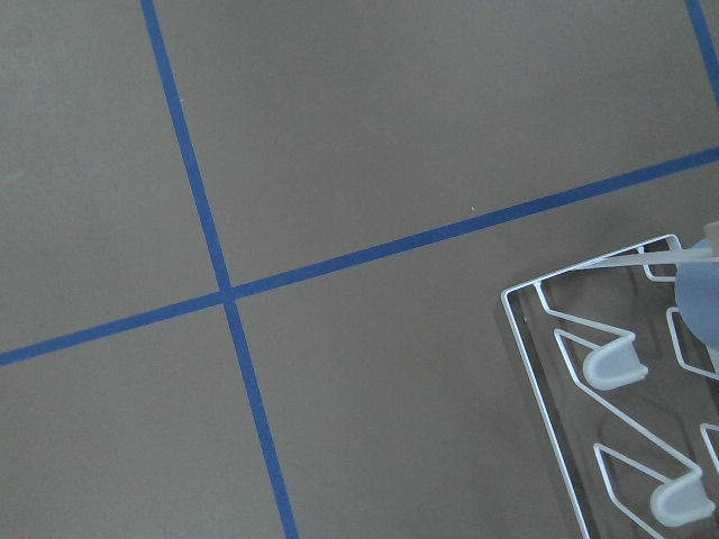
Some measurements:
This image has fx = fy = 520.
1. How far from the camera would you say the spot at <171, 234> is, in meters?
Depth: 0.414 meters.
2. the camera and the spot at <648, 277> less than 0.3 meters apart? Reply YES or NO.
NO
